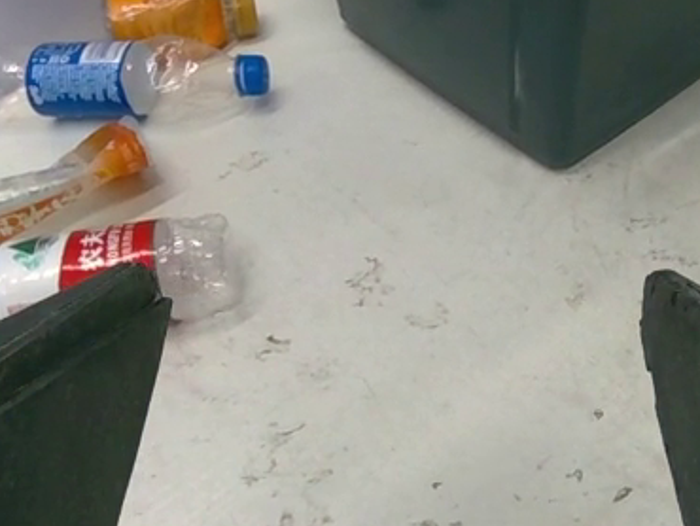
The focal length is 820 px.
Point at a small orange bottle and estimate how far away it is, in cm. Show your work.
Pixel: (180, 8)
Endpoints: (107, 4), (258, 17)
Span in pixels = sqrt((258 - 107)^2 + (17 - 4)^2) = 152 px
Actual span ≈ 11.6 cm
Distance from the camera = focal length * actual span / span in pixels = 820 * 11.6 / 152 = 62.6 cm
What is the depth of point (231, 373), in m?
0.464
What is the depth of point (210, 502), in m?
0.413
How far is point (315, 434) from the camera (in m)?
0.436
